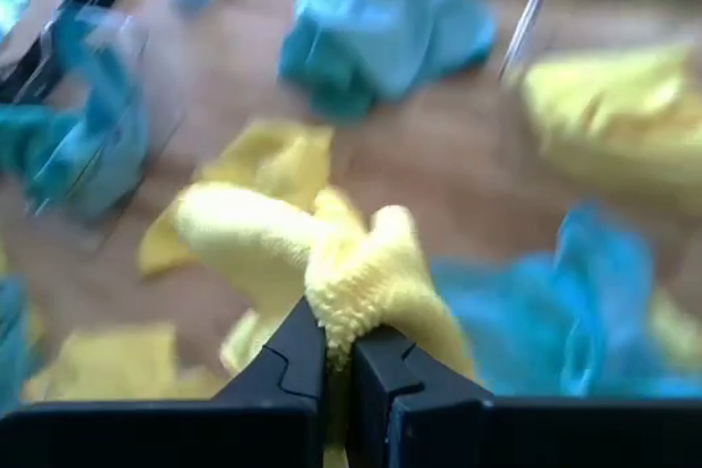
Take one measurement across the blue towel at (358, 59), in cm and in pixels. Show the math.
Real size ≈ 21.1 cm
Edges: (281, 59), (484, 59)
Apparent size = 484 − 281 = 203 px
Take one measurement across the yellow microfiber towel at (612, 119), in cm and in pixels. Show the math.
Real size ≈ 11.3 cm
Edges: (612, 53), (612, 190)
Apparent size = 190 − 53 = 137 px
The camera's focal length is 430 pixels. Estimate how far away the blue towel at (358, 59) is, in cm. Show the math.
Distance from the camera = focal length × real size ÷ apparent size = 430 × 21.1 ÷ 203 = 44.7 cm
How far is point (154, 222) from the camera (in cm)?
49.2
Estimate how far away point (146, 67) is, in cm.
58.5
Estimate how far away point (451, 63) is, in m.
0.434
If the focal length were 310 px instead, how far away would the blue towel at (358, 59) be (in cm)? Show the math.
Distance from the camera = focal length × real size ÷ apparent size = 310 × 21.1 ÷ 203 = 32.2 cm
